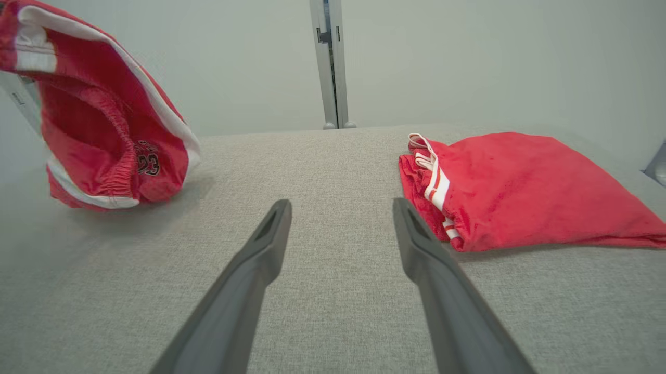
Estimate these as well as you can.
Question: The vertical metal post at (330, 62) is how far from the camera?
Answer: 73.5 cm

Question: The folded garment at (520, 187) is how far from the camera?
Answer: 23.8 cm

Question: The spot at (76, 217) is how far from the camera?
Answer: 31.4 cm

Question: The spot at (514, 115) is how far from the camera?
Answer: 75.4 cm

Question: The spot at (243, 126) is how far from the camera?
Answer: 86.4 cm

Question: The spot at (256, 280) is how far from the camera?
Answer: 7.3 cm

